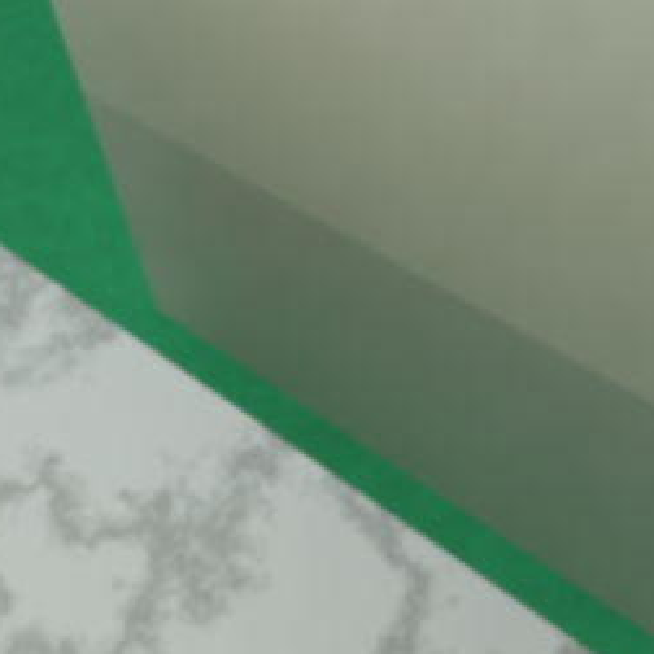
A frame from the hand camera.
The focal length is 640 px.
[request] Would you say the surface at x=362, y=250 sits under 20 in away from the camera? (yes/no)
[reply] No.
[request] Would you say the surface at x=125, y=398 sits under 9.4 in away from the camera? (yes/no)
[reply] No.
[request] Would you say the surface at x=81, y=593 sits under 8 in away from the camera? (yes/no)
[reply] No.
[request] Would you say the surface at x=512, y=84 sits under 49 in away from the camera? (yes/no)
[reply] Yes.
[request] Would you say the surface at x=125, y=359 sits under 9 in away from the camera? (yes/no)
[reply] No.
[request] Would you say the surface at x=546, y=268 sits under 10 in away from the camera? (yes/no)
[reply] No.
